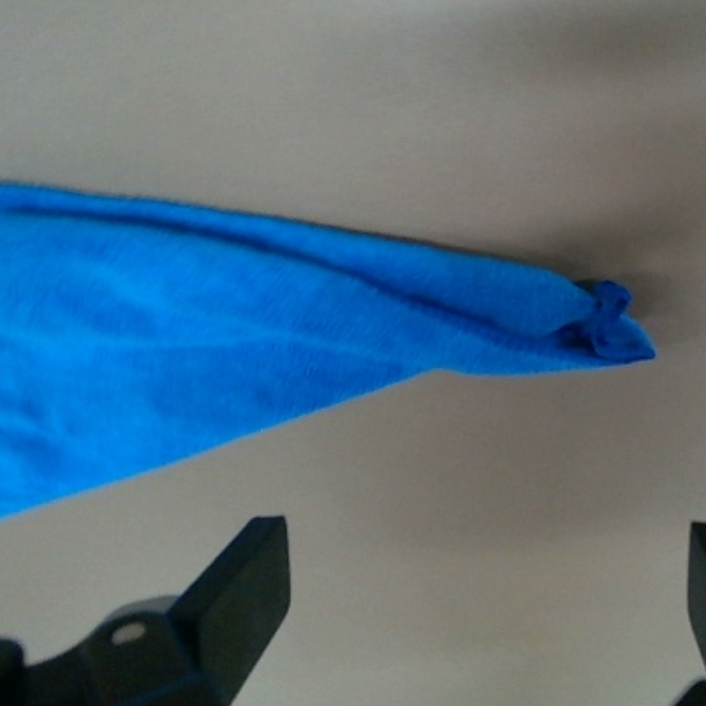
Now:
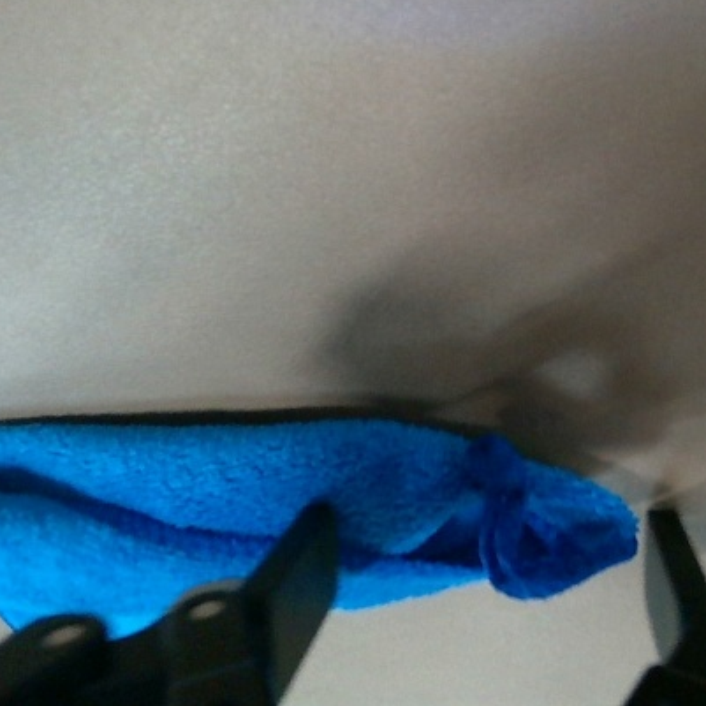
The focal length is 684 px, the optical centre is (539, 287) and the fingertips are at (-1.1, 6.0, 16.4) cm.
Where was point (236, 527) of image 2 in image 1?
[442, 303]
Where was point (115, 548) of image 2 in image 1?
[360, 295]
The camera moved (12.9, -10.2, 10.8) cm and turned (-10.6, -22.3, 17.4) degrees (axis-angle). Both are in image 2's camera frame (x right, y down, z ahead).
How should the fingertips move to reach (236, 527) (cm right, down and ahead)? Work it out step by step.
In image 1: (442, 303)
Lens distortion: small
With the camera's turn undone = (442, 303) rotated by (10.6, 22.3, -17.4) degrees = (699, 163)
Shift in x = 699 - 236 = 463 px
Pixels from centre = 699 - 539 = 160 px
Depth = (focal length * move right - pixels from centre * move ahead) / shift = (684 * 12.9 - 160 * 10.8) / 463 = (8823.6 - 1728) / 463 = 7095.6 / 463 = 15.3 cm
Right of the camera = (x - centre x) * depth / focal length = (236 - 539) * 15.3 / 684 = -6.8 cm
Down from the camera = (y - centre y) * depth / focal length = (527 - 287) * 15.3 / 684 = 5.4 cm
From the fingertips = (right, down, depth) - fingertips = (-6.8, 5.4, 15.3) - (-1.1, 6.0, 16.4) = (-5.7, -0.6, -1.1) cm
Would the fingertips close on that exact spot? no
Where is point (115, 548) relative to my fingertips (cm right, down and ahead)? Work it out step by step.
In image 1: (360, 295)
Lens distortion: small
With the camera's turn undone = (360, 295) rotated by (10.6, 22.3, -17.4) degrees = (618, 181)
Shift in x = 618 - 115 = 503 px
Pixels from centre = 618 - 539 = 79 px
Depth = (focal length * move right - pixels from centre * move ahead) / shift = (684 * 12.9 - 79 * 10.8) / 503 = (8823.6 - 853.2) / 503 = 7970.4 / 503 = 15.8 cm
Right of the camera = (x - centre x) * depth / focal length = (115 - 539) * 15.8 / 684 = -9.8 cm
Down from the camera = (y - centre y) * depth / focal length = (548 - 287) * 15.8 / 684 = 6.0 cm
From the fingertips = (right, down, depth) - fingertips = (-9.8, 6.0, 15.8) - (-1.1, 6.0, 16.4) = (-8.7, 0.0, -0.6) cm
Would the fingertips close on that exact spot? no
